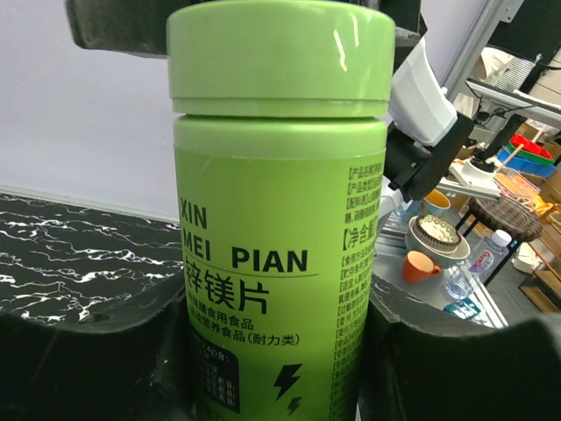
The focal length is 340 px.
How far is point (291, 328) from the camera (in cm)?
7.5
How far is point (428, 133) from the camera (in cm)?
42.9
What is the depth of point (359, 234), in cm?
7.6
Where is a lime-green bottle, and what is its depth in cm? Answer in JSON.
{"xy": [279, 82], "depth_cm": 6.0}
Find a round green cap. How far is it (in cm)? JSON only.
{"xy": [310, 59], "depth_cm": 5.9}
